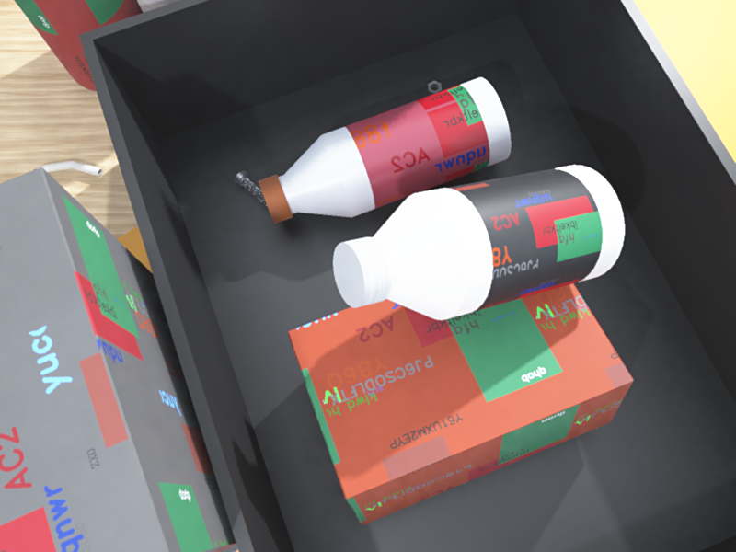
Out of the box at (453, 391) and the bolt at (246, 182), closest to the camera is the box.
Out of the bottle at (394, 155) and the point at (514, 1), closest to the camera is the bottle at (394, 155).
Out of the point at (570, 86) and the point at (141, 201), closest to the camera is the point at (141, 201).
Out of the point at (520, 130) and the point at (140, 182), closest to the camera is the point at (140, 182).
